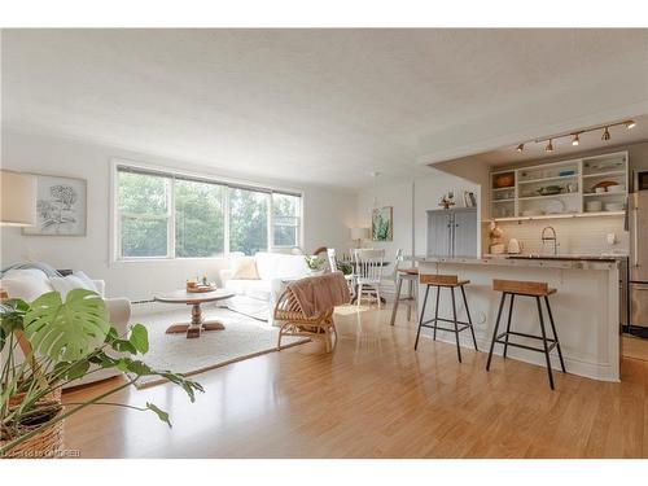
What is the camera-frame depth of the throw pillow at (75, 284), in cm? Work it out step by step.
Edges: (51, 287), (94, 284)
True size parallel to the image plane ≈ 36.1 cm
Apparent size = √((94 − 51)² + (287 − 284)²) = 43 px
Focal length ≈ 320 px
Distance = focal length × true size ÷ apparent size = 320 × 36.1 ÷ 43 = 268.7 cm
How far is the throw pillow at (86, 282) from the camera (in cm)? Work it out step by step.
Edges: (75, 270), (98, 293)
True size parallel to the image plane ≈ 34.6 cm
Apparent size = √((98 − 75)² + (293 − 270)²) = 33 px
Distance = focal length × true size ÷ apparent size = 320 × 34.6 ÷ 33 = 335.5 cm
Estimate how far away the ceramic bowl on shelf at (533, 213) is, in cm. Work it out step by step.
Edges: (521, 213), (544, 212)
True size parallel to the image plane ≈ 34.4 cm
Apparent size = √((544 − 521)² + (213 − 212)²) = 23 px
Distance = focal length × true size ÷ apparent size = 320 × 34.4 ÷ 23 = 478.6 cm
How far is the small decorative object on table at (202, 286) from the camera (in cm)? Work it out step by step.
Edges: (185, 290), (214, 284)
True size parallel to the image plane ≈ 36.2 cm
Apparent size = √((214 − 185)² + (290 − 284)²) = 30 px
Distance = focal length × true size ÷ apparent size = 320 × 36.2 ÷ 30 = 386.1 cm
